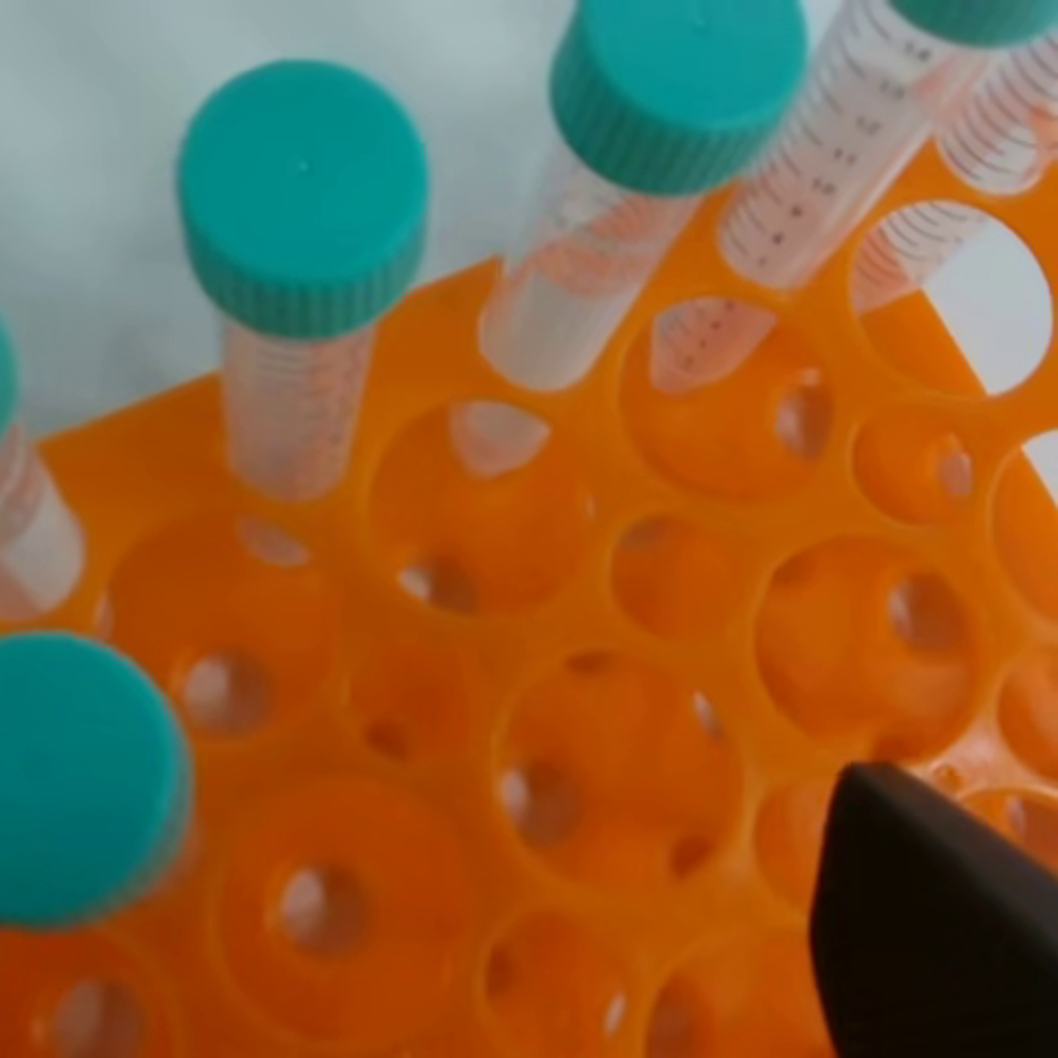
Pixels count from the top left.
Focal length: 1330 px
(1) To move the teal cap at x=300, y=170 onto the spot of the green cap at x=673, y=89 by the shortest path, which way does it go in the image, right or left?
Solution: right
(2) To look directly at the teal cap at x=300, y=170, should a person sharing the camera's viewpoint turn right or left?
Solution: left
